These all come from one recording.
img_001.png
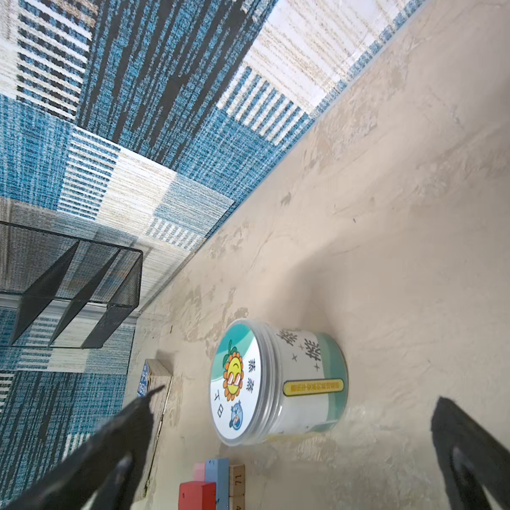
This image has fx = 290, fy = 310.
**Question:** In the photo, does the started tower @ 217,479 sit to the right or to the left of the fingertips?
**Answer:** left

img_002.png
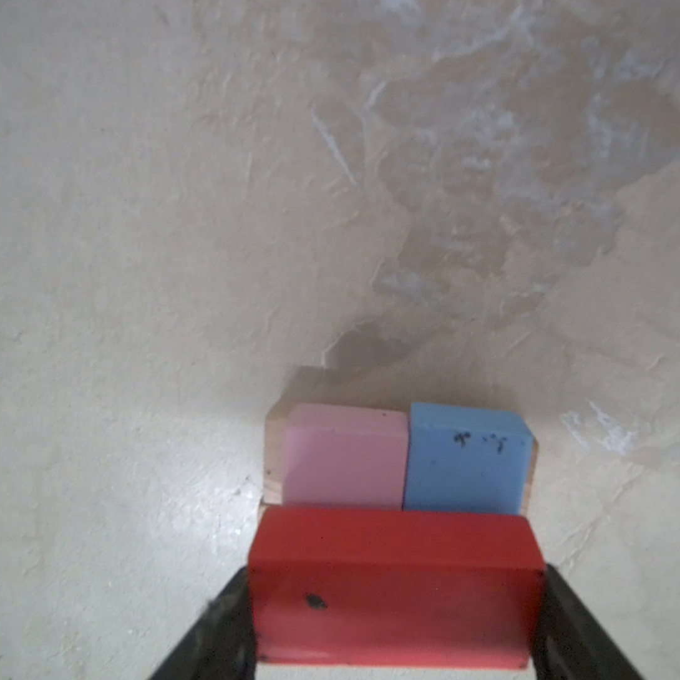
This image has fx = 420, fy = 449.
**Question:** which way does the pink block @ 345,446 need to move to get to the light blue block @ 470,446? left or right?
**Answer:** right

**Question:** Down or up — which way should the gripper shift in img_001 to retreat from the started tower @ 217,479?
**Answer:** up

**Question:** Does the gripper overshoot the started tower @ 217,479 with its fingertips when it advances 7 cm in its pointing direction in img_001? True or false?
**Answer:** False

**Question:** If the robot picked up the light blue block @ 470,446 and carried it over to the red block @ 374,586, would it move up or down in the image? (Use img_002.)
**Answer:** down

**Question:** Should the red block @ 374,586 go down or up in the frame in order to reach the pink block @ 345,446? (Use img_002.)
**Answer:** up

